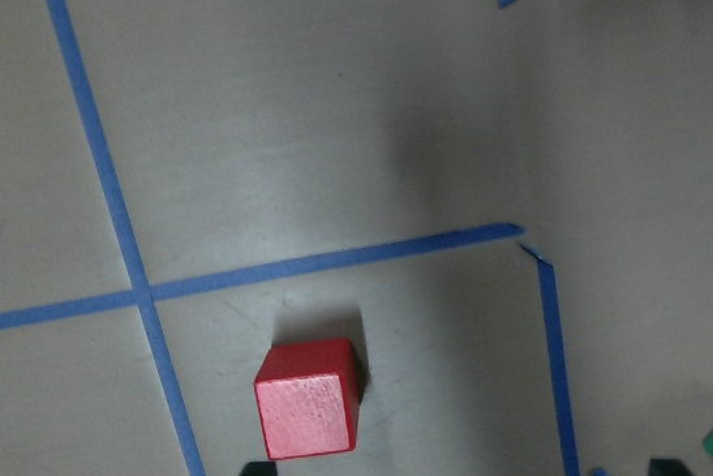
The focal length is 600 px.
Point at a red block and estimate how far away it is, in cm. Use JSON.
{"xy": [305, 382], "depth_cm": 32.3}
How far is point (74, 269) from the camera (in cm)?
35.2
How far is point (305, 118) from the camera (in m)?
0.34
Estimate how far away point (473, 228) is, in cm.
35.5
